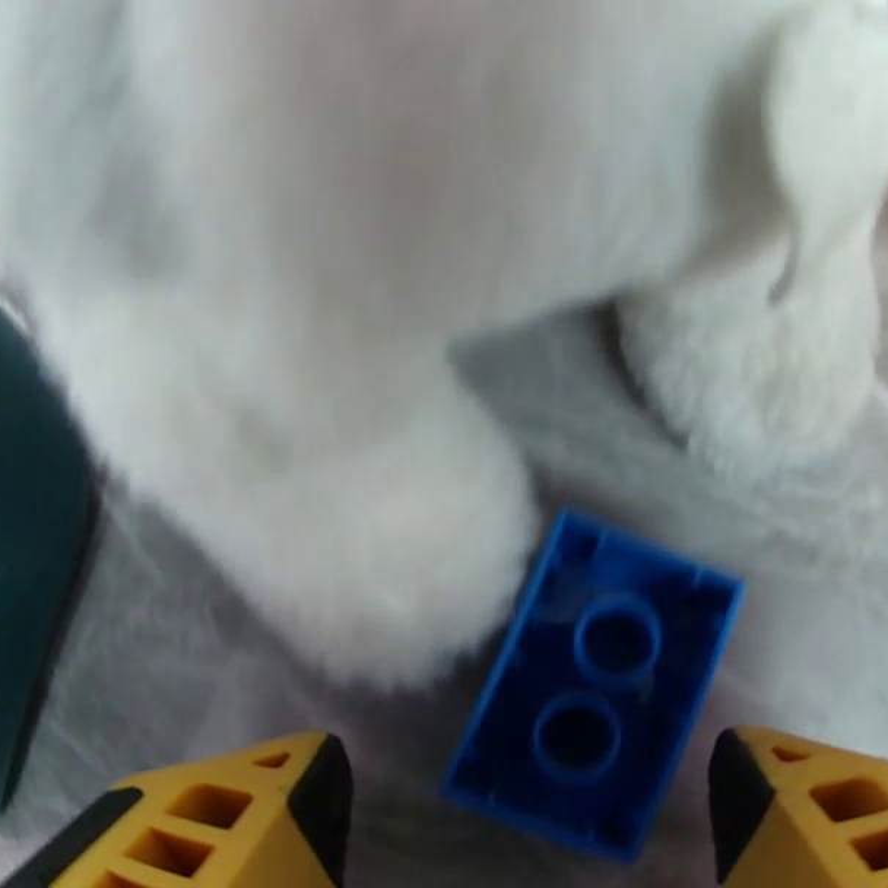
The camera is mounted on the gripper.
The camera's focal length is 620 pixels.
With respect to the image's vertical axis, is the blue brick located at (596, 682) displaced down or up from the dog?
[A] down
[B] up
[A]
Is the blue brick located at (596, 682) sitting left or right of the dog in the photo?
[A] right
[B] left
[A]
Is the blue brick located at (596, 682) positioned nearer to the camera than the dog, or farther away from it? Select closer or farther.
[A] closer
[B] farther
[B]
